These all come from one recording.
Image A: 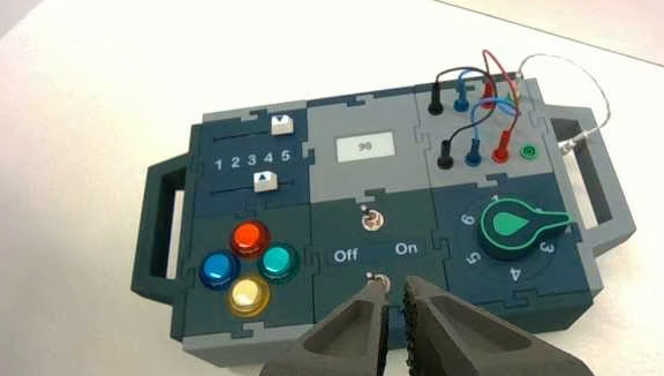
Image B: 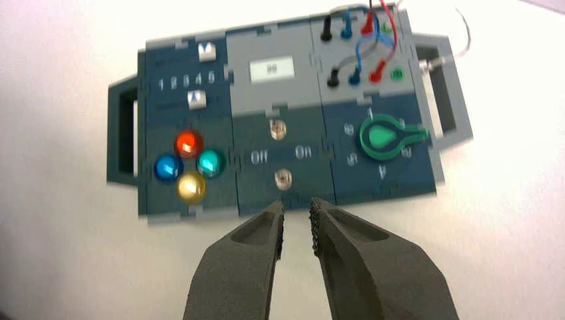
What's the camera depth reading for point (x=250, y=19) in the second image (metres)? 0.430 m.
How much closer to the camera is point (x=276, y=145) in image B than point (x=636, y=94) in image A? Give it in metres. 0.203 m.
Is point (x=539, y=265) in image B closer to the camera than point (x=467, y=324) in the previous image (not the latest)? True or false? False.
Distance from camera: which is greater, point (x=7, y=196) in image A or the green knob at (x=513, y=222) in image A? Point (x=7, y=196) in image A.
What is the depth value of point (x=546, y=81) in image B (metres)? 0.372 m.
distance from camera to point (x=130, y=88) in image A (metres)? 0.627 m.
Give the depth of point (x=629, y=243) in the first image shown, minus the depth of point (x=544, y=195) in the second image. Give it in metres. 0.079 m.
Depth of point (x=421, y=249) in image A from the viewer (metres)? 0.365 m.
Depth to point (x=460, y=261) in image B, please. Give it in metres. 0.340 m.
